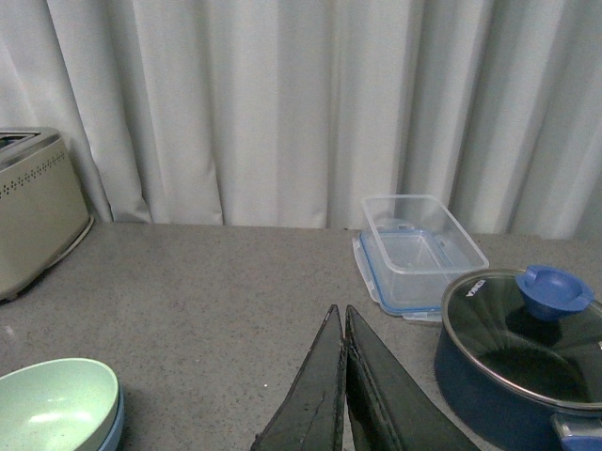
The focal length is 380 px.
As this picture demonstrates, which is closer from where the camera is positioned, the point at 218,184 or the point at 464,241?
the point at 464,241

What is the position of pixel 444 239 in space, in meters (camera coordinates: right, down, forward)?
(0.227, 0.014, 0.595)

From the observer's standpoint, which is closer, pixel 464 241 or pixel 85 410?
pixel 85 410

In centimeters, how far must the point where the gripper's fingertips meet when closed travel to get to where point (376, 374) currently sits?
2.8

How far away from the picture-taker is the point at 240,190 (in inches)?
26.06

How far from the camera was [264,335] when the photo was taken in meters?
0.46

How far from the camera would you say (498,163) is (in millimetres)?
618

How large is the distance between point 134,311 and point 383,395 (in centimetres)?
50.5

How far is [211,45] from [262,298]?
15.01 inches

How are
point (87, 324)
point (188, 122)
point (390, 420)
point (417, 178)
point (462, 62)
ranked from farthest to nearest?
point (417, 178), point (188, 122), point (462, 62), point (87, 324), point (390, 420)

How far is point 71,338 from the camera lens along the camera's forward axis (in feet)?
1.52

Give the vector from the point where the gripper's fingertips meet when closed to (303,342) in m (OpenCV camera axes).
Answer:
(-0.006, 0.112, 0.349)

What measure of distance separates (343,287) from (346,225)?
18.2 cm

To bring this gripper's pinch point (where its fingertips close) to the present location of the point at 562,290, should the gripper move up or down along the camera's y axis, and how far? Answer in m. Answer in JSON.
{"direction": "down", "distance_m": 0.031}

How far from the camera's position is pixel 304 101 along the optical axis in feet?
1.89

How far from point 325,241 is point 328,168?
12.5 cm

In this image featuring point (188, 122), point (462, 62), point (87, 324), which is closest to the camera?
point (87, 324)

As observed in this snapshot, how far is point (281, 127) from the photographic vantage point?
0.59 metres

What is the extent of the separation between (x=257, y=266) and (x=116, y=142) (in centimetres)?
30.9

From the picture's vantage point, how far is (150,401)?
38.4 centimetres

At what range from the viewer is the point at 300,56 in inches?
21.34

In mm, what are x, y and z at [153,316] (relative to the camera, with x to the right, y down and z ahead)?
(-196, 114, 496)

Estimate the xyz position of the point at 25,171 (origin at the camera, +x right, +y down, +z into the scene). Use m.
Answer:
(-0.392, -0.084, 0.527)

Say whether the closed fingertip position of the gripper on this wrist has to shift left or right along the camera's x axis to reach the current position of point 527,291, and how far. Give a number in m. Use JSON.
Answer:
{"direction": "right", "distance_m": 0.191}

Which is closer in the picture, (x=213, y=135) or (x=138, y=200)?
(x=213, y=135)

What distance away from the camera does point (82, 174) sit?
0.66 m

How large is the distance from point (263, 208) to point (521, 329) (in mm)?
446
